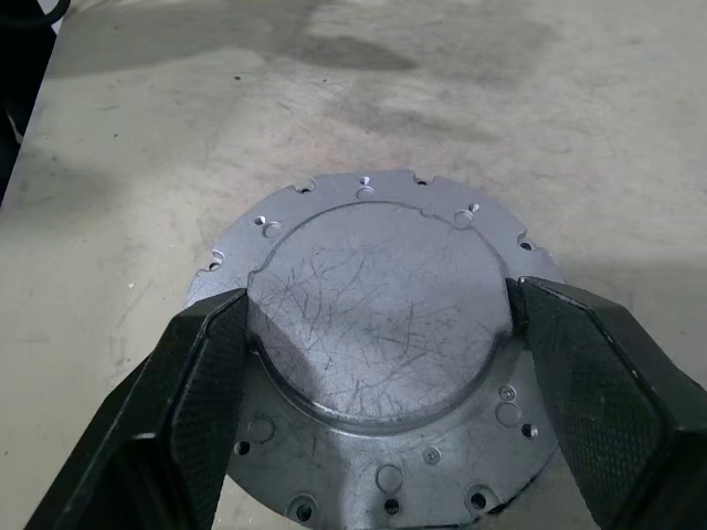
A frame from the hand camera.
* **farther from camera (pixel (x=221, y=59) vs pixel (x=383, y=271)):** Pixel (x=221, y=59).
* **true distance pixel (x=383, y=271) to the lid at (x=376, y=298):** 0.3 inches.
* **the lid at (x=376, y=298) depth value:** 3.9 inches.
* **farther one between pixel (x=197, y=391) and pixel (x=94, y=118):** Pixel (x=94, y=118).
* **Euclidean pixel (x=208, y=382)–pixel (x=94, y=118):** 7.8 inches.
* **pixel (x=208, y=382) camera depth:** 2.9 inches.
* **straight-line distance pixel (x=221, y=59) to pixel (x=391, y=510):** 9.0 inches.
